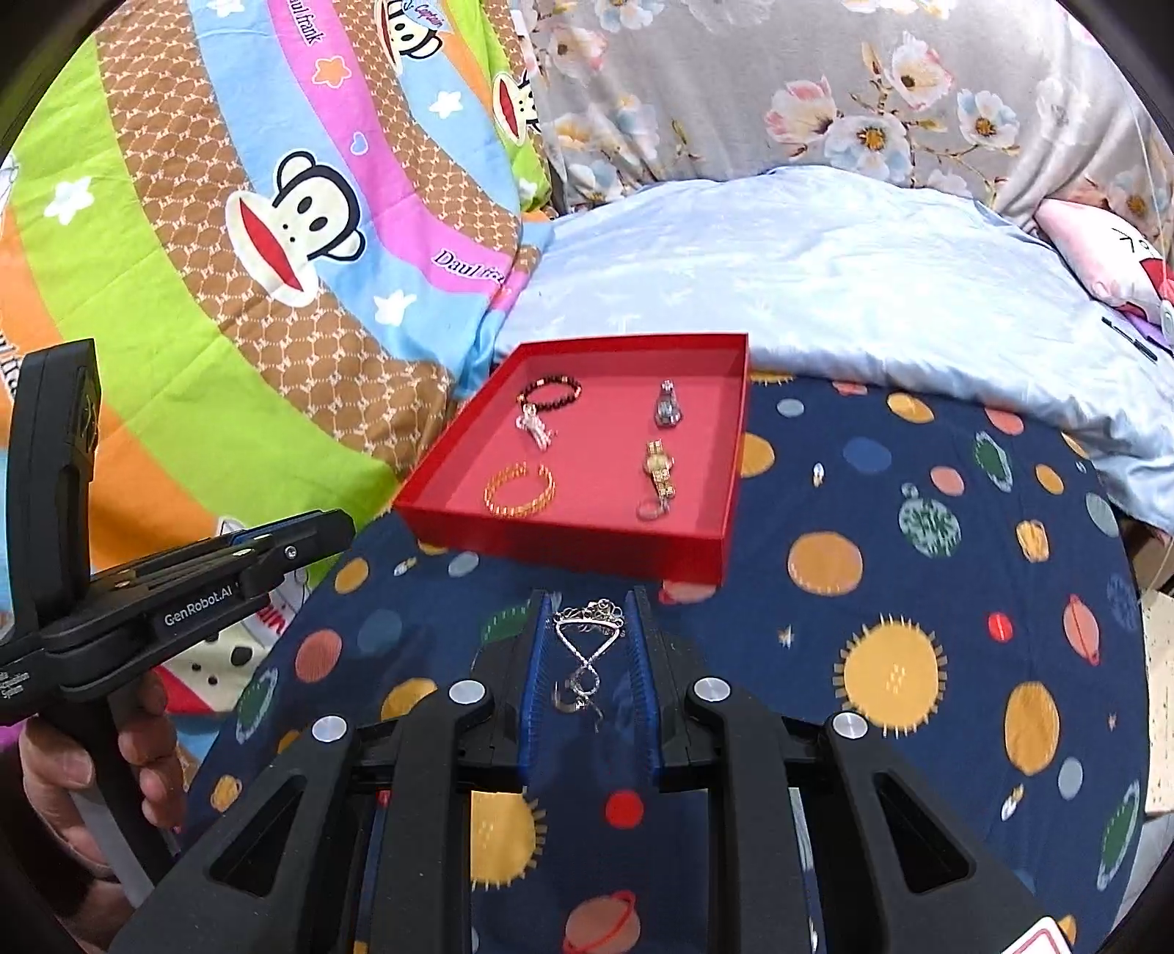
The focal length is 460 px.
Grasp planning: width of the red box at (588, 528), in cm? roughly 25.0 centimetres
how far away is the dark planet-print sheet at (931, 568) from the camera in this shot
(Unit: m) Maybe 0.231 metres.
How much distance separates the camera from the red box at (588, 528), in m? Roughly 0.262 metres from the viewpoint.
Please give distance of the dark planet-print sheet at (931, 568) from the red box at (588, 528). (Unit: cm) I get 22.6 centimetres.
